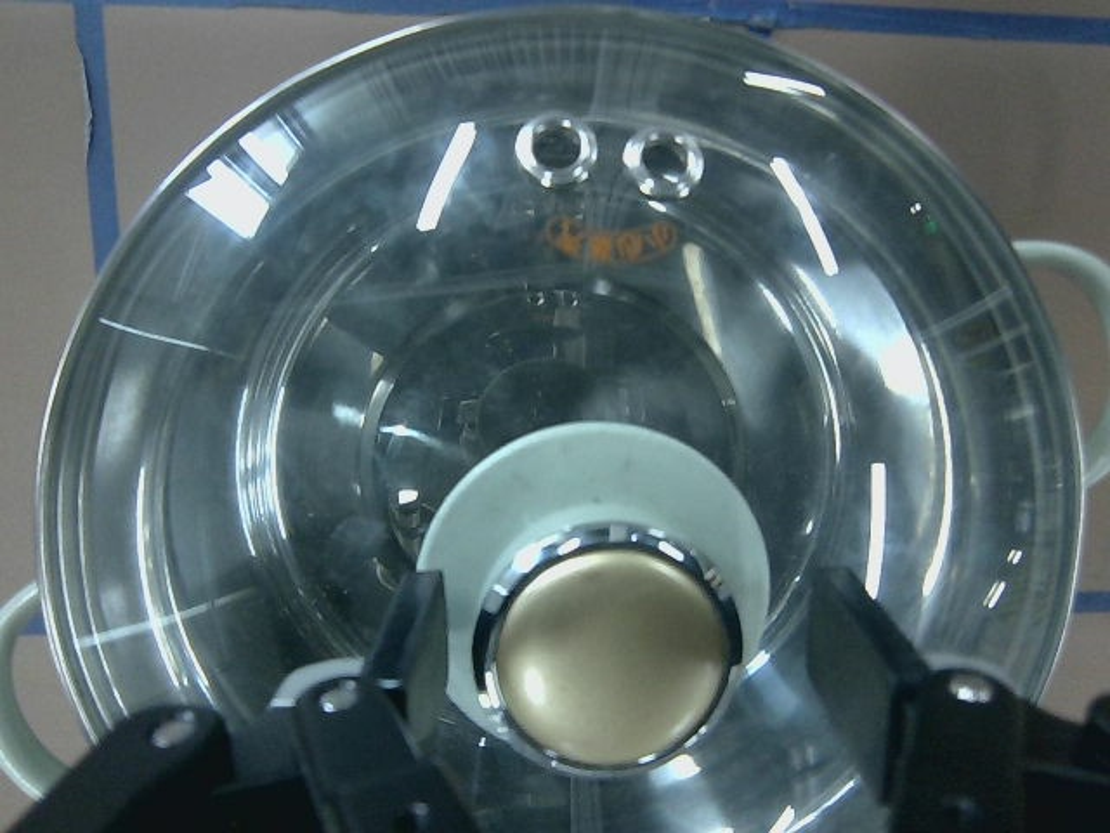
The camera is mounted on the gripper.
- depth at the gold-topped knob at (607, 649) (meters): 0.13
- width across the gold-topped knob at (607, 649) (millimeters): 38
